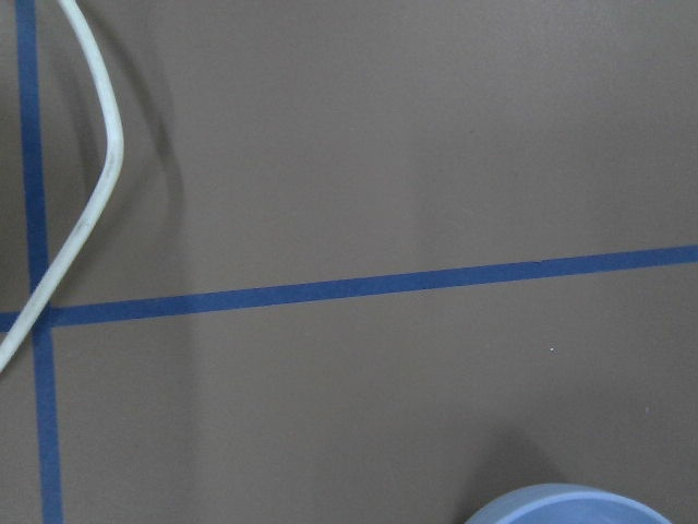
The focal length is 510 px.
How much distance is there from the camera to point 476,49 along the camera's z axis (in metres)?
0.294

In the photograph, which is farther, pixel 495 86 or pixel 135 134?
pixel 495 86

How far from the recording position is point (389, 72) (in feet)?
0.944

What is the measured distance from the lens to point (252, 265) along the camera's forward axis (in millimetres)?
272

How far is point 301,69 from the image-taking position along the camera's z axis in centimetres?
28.2

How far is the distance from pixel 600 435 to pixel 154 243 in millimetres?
268

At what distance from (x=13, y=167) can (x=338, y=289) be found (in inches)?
7.12

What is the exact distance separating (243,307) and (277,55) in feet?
0.460

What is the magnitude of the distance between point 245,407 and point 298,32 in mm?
208

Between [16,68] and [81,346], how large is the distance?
150 mm

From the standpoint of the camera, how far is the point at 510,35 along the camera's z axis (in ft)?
0.974

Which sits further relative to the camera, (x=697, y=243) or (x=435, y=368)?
(x=697, y=243)

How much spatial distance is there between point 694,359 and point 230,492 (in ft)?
0.896

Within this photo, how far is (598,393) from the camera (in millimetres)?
288

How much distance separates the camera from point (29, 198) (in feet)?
0.859

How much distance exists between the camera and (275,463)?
267mm

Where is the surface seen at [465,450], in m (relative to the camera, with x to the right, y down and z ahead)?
(0.064, 0.102, 0.278)

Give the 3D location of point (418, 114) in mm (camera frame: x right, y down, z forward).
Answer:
(39, -85, 288)

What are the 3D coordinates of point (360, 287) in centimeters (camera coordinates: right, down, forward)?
(0.6, 1.3, 27.8)

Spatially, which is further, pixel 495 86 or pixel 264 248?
pixel 495 86

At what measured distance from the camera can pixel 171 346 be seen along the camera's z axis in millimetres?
265
